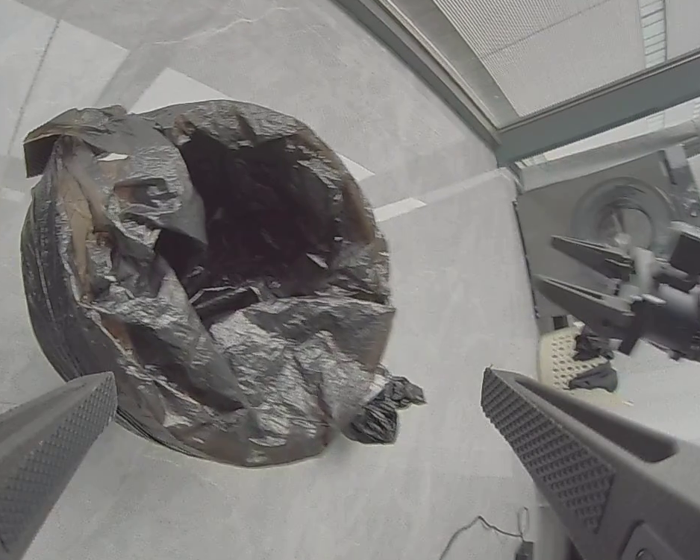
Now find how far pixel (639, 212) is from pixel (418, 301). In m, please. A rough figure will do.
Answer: Around 1.25 metres.
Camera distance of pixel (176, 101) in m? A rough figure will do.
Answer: The camera is 0.45 metres from pixel (176, 101).
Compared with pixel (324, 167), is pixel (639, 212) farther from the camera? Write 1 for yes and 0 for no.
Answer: 1
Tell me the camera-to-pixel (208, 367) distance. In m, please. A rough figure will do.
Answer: 0.19 metres, roughly.
